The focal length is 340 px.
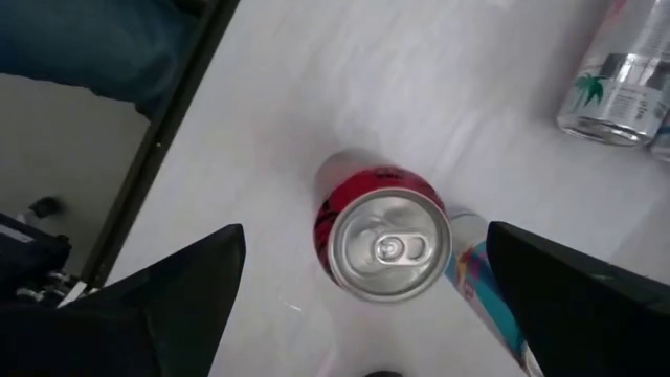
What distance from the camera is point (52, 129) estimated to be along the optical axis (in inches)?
27.07

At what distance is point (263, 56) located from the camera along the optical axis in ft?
0.810

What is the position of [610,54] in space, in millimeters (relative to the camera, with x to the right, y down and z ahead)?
(189, -92, 229)

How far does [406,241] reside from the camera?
0.148 m

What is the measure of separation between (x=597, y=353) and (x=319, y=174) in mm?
212

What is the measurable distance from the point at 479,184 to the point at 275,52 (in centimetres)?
18.9

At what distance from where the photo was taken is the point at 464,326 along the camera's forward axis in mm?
296

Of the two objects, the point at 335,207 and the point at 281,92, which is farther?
the point at 281,92

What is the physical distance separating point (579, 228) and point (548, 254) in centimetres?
26.4

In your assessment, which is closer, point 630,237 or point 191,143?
point 191,143

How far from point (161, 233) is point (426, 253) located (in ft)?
0.684

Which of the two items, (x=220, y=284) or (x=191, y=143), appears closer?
(x=220, y=284)

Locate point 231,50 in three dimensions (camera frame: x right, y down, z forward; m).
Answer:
(-0.074, -0.100, 0.245)

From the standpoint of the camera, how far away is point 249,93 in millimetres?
251

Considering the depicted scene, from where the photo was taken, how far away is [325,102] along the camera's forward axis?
0.838ft

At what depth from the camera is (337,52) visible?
0.820 feet

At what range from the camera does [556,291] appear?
0.076 metres

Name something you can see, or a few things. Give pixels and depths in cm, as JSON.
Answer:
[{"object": "silver palm-print can", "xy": [625, 78], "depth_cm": 21.9}]
